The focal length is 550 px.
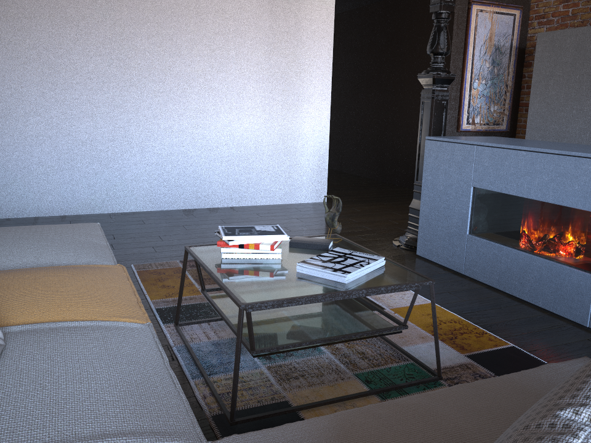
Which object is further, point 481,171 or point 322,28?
point 322,28

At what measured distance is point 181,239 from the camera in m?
4.15

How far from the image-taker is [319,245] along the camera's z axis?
239 centimetres

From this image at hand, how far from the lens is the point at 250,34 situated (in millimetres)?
5198

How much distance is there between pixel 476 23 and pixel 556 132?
163 cm

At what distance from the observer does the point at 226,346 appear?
7.67 ft

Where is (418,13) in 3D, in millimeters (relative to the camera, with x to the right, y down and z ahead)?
(1503, -2531, 6660)

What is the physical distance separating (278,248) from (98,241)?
963 millimetres

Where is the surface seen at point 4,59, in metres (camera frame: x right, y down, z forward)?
(-2.37, -1.32, 4.41)

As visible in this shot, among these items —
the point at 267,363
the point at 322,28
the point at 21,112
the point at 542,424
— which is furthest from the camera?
the point at 322,28

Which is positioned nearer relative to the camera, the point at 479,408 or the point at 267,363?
the point at 479,408

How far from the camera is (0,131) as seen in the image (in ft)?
14.8

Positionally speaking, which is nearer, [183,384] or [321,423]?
[321,423]

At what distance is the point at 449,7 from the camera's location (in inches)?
149

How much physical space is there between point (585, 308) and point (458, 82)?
419 cm

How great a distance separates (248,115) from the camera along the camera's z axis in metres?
5.36

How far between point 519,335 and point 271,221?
2655 millimetres

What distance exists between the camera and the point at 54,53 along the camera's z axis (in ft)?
14.9

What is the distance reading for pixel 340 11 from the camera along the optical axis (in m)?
8.28

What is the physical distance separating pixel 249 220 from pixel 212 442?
3.79 meters

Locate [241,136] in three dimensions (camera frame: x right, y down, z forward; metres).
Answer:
(-0.53, -0.84, 5.37)

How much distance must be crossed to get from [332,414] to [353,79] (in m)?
7.43

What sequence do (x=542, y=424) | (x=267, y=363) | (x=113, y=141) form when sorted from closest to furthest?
(x=542, y=424) < (x=267, y=363) < (x=113, y=141)
